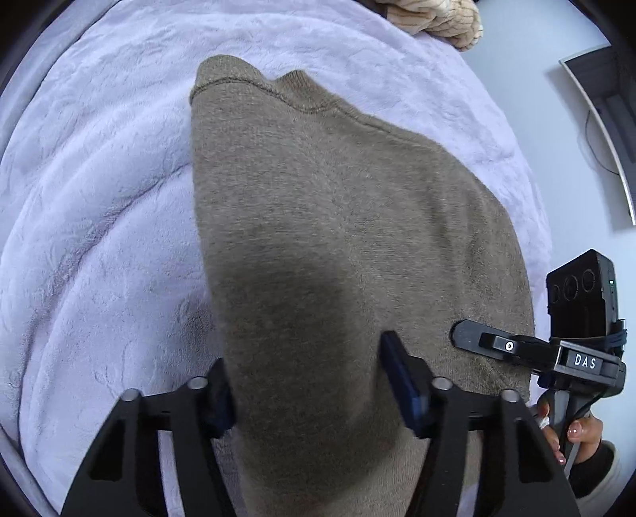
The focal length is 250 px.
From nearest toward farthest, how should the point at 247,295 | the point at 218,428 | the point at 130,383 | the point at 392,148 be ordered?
the point at 218,428 < the point at 247,295 < the point at 130,383 < the point at 392,148

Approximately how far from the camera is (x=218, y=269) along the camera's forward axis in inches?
3.43

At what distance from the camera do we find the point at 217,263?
8.8cm

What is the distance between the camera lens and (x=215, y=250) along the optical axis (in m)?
0.088

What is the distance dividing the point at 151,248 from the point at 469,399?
18.4 cm

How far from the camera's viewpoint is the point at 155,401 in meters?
0.063

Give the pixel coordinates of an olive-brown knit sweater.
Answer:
(338, 198)

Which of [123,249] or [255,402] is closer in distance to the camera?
[255,402]

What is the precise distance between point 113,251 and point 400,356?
180 millimetres

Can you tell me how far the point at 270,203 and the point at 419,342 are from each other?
0.117m

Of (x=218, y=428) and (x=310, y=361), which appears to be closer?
(x=218, y=428)

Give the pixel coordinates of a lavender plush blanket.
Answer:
[99, 198]

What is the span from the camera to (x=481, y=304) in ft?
0.523

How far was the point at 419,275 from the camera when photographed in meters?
0.150

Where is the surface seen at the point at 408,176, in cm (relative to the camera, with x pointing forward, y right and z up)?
(17.0, 6.8, 7.2)

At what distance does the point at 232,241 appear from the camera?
3.52 inches

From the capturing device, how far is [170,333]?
0.134m

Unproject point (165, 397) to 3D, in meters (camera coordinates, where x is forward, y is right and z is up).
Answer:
(0.066, -0.054, -0.044)

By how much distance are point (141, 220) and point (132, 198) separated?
0.063ft
